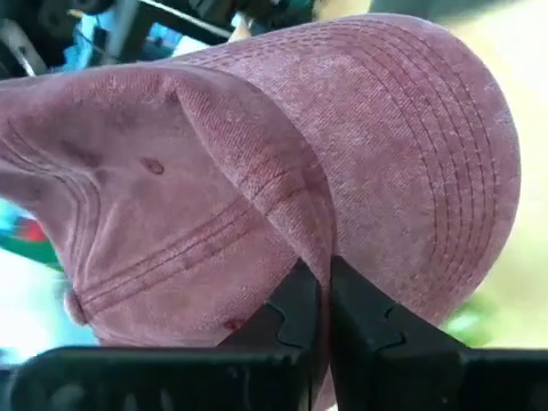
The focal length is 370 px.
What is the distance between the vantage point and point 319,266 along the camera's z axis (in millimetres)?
92

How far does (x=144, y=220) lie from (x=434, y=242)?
10.0cm

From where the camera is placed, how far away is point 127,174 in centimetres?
13.2

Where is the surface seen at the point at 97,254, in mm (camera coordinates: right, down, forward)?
(-65, 18, 137)

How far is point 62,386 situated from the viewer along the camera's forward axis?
36 millimetres

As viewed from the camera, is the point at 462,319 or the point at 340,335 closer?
the point at 340,335

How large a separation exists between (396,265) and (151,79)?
0.09 metres

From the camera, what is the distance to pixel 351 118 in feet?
0.36

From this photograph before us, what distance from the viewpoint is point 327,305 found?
0.09m

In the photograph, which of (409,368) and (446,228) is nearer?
(409,368)

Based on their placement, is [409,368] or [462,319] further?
[462,319]

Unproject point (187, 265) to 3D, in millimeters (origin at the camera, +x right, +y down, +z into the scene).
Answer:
(-29, 20, 127)

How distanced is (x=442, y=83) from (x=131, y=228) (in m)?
0.12

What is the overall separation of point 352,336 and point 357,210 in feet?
0.15

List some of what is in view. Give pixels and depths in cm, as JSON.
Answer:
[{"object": "maroon hat", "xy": [300, 247], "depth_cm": 9.7}, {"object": "brim", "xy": [433, 171], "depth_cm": 11.4}, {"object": "crown", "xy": [89, 206], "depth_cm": 14.0}]

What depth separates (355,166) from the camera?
109 millimetres

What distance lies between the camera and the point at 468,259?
12.8cm

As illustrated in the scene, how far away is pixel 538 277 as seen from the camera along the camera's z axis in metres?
0.27
